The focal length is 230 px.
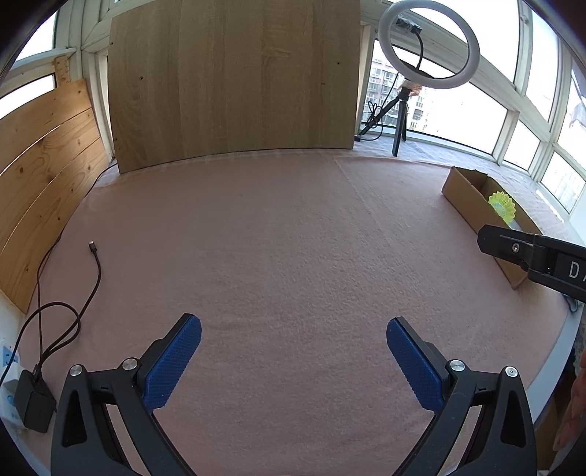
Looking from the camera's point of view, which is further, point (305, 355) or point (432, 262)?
point (432, 262)

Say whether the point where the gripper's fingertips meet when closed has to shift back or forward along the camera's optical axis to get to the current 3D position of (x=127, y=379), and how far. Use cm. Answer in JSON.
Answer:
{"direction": "back", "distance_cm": 8.0}

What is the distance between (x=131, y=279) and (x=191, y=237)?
93mm

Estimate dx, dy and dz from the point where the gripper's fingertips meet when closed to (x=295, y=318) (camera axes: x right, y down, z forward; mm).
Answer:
(1, 28, 68)

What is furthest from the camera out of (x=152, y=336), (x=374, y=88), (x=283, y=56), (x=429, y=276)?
(x=374, y=88)

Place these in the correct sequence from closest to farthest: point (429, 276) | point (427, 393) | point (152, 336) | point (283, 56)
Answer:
point (427, 393)
point (152, 336)
point (429, 276)
point (283, 56)

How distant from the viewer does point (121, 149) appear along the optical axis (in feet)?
1.142

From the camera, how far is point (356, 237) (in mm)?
275

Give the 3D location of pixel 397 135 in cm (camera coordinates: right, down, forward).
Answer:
(25.7, -28.4, 46.8)

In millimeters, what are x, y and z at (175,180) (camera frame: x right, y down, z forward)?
(-214, -125, 352)

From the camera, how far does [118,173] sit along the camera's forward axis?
0.383m

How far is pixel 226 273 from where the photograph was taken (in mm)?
228

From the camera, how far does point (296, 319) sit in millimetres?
198

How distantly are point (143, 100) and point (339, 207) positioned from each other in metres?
0.446

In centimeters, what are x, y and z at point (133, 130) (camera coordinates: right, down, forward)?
(-34.1, -25.2, 33.4)

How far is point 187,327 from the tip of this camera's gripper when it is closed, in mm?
63

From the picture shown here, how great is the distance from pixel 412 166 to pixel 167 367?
1.837 ft

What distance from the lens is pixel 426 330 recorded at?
19.2 centimetres

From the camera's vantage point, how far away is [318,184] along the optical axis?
0.354 meters

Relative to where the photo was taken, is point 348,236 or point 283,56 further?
point 283,56

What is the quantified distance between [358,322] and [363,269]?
0.066 m

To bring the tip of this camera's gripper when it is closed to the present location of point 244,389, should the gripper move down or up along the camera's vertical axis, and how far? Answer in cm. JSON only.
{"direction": "down", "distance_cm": 7.7}

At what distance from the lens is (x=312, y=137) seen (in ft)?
1.466

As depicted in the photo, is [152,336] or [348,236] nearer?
[152,336]

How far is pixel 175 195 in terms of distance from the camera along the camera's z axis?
0.319 meters

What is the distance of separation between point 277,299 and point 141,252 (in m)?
0.183

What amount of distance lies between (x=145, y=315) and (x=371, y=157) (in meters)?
0.500
